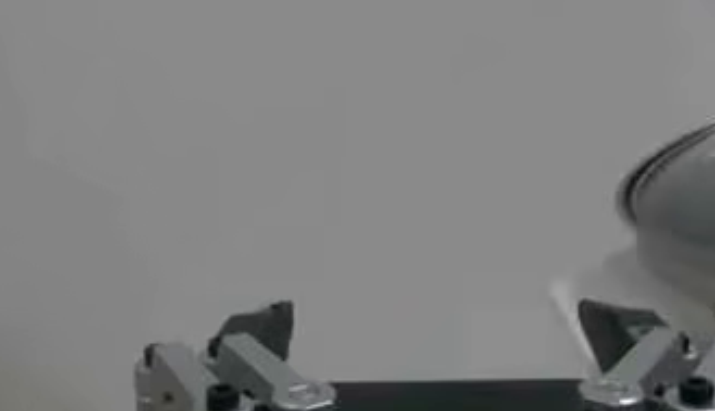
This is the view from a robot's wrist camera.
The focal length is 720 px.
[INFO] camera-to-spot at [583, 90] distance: 54.4 cm
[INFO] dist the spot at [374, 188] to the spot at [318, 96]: 8.5 cm
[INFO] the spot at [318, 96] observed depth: 55.9 cm
